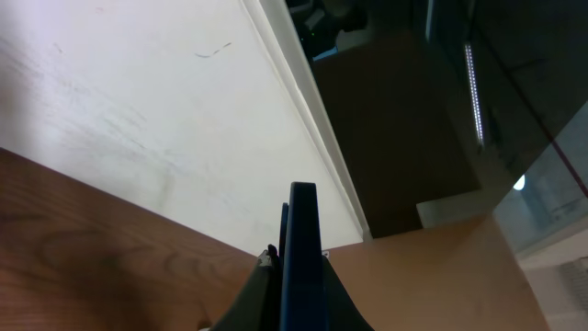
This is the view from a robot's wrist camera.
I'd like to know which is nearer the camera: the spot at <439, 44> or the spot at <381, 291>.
the spot at <439, 44>

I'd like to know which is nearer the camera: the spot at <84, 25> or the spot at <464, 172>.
the spot at <84, 25>

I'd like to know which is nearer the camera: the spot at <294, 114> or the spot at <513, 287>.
the spot at <294, 114>

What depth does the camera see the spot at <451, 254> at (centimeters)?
89.9 cm

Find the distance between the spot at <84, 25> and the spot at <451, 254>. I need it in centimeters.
99.6 cm

